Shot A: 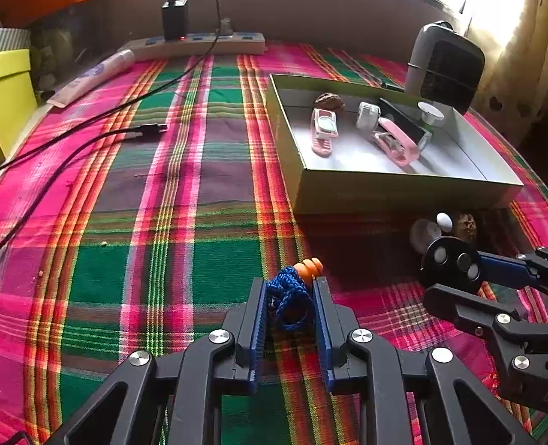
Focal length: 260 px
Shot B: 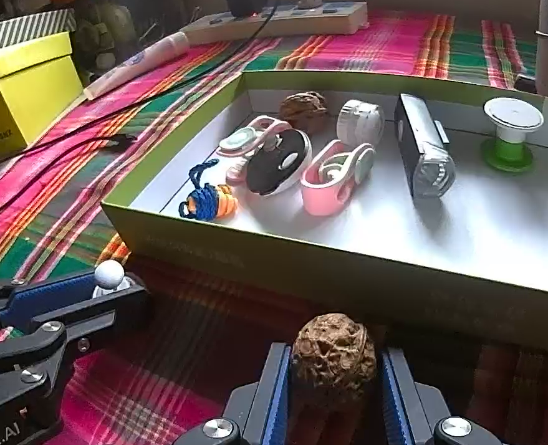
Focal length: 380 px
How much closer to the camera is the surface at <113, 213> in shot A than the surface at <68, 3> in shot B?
32.7 centimetres
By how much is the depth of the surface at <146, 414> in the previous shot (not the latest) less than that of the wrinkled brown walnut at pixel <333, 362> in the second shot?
5.2 centimetres
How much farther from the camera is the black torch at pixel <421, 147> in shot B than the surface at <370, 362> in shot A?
10.2 centimetres
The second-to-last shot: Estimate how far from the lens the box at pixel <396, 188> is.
15.0 centimetres
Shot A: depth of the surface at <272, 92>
20.9 centimetres
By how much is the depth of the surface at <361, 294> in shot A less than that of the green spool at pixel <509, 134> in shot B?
3.8 centimetres
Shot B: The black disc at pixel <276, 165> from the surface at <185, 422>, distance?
12.8 centimetres
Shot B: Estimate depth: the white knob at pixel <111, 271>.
13.8 centimetres
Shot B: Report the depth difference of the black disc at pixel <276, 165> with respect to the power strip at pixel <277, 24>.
-23.4 centimetres
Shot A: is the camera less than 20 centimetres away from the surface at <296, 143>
yes
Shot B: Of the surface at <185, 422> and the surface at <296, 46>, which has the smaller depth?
the surface at <185, 422>
